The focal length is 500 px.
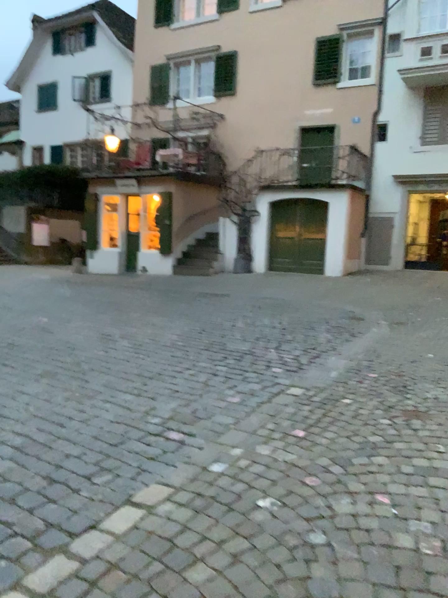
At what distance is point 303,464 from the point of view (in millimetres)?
2615

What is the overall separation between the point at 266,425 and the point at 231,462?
571 mm

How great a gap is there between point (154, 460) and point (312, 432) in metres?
0.99

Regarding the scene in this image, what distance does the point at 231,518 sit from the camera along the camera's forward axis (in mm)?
2137

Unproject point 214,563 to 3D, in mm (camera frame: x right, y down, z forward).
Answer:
(-32, 1020, 1870)

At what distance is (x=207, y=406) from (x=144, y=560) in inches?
65.7

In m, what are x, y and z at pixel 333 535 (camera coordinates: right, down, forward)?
(0.45, 0.98, 2.01)

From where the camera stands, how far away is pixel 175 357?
4.80 meters

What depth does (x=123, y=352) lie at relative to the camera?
489cm

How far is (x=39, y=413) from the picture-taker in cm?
333

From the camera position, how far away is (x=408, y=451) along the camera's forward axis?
2758 mm

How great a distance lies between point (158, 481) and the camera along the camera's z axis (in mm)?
2463

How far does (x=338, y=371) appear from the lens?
14.4ft

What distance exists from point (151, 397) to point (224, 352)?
1402 mm

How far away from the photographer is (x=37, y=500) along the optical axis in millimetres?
2301

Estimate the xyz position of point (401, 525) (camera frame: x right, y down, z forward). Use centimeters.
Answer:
(74, 97, 206)

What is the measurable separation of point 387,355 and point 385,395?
1.27 metres
